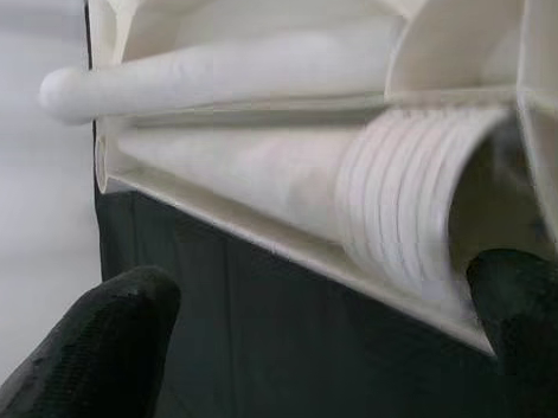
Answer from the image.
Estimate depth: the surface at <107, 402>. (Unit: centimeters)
approx. 6.5 cm
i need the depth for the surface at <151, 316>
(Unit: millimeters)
approx. 83 mm
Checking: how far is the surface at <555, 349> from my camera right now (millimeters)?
approx. 67 mm
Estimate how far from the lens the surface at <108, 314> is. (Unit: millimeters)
approx. 75 mm
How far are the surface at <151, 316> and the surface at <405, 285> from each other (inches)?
approx. 2.0 in
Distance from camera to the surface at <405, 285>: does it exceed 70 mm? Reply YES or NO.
YES
